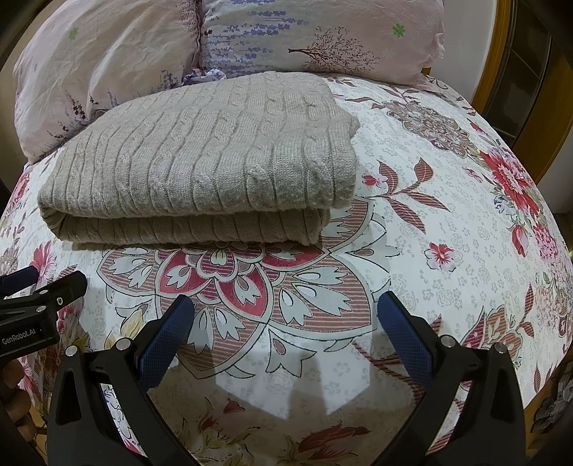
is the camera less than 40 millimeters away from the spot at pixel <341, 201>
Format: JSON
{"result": false}
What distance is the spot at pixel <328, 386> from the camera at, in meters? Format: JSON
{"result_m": 0.075}
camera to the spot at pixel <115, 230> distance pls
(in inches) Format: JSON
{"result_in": 4.2}
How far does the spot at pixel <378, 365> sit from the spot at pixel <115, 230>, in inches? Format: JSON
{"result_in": 6.3}
